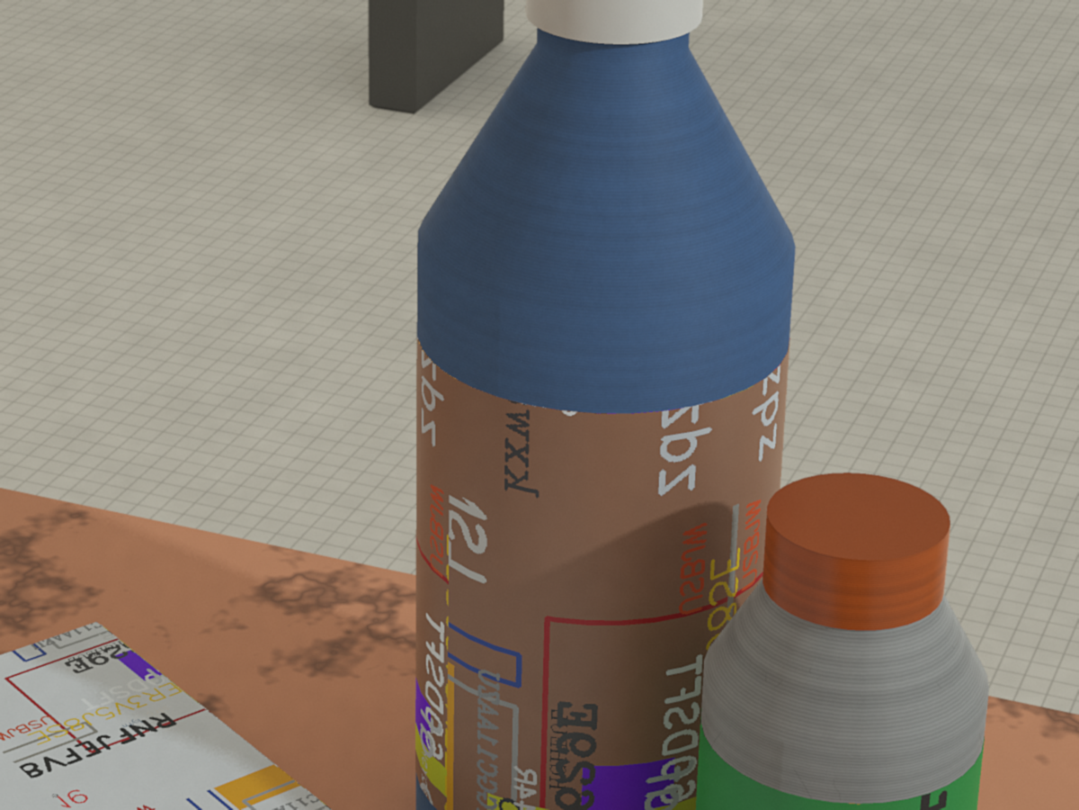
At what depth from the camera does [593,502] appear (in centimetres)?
49.9

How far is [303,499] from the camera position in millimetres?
2236

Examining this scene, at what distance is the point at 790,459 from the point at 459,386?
1826mm

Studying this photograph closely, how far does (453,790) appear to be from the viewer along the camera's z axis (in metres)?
0.54

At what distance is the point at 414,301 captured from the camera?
2571 millimetres

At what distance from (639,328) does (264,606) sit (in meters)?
0.18

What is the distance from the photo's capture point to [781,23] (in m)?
3.27

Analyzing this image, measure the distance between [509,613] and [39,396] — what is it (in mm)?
1917

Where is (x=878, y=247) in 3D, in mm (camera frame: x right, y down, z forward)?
(315, -147, 2704)

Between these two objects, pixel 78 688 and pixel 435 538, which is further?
pixel 78 688

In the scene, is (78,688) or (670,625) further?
(78,688)

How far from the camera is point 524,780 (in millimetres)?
527

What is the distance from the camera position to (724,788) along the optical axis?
48.5 centimetres

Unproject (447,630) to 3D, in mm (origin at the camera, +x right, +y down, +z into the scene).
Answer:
(-17, 41, 526)

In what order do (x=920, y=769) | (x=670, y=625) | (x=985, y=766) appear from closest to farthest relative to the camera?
(x=920, y=769) → (x=670, y=625) → (x=985, y=766)

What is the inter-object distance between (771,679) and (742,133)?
2.51 meters

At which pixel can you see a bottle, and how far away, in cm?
(845, 662), 47.0 cm

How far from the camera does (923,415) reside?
2.39 m
